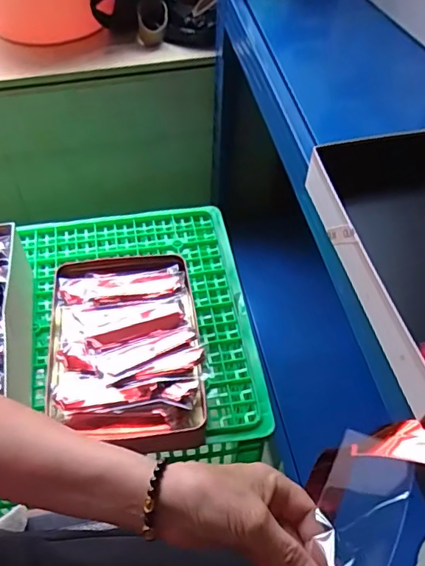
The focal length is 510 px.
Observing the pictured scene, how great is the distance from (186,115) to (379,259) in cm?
71.4

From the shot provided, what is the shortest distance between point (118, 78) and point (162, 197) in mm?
302

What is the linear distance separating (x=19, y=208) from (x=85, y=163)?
0.723 feet

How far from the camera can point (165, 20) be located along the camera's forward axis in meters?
1.112

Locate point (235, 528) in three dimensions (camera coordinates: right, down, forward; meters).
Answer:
(0.013, 0.147, 0.287)

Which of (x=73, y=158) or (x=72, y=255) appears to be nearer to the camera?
(x=72, y=255)

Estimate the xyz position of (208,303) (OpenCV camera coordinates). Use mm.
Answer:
(-9, 38, 809)

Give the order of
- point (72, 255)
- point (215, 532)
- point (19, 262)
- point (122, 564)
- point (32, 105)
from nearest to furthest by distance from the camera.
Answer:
1. point (215, 532)
2. point (122, 564)
3. point (19, 262)
4. point (72, 255)
5. point (32, 105)

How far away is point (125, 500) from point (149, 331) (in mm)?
390

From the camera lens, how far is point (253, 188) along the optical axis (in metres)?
1.286

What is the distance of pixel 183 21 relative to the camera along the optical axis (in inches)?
44.34

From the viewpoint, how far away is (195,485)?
0.990 ft

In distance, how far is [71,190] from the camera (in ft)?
4.205

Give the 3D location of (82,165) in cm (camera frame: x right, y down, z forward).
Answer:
(-31.4, -26.7, 124.1)

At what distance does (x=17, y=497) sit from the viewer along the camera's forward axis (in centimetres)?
33.2

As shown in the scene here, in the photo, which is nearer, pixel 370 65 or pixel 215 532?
pixel 215 532

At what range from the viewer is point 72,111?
1139 mm

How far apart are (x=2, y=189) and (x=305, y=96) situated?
0.730m

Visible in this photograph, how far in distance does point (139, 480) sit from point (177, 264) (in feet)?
1.652

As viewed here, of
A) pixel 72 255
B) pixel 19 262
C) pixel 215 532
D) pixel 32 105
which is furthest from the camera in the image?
pixel 32 105

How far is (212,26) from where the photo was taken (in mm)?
1112

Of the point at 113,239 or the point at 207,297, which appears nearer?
the point at 207,297

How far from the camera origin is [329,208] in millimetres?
622
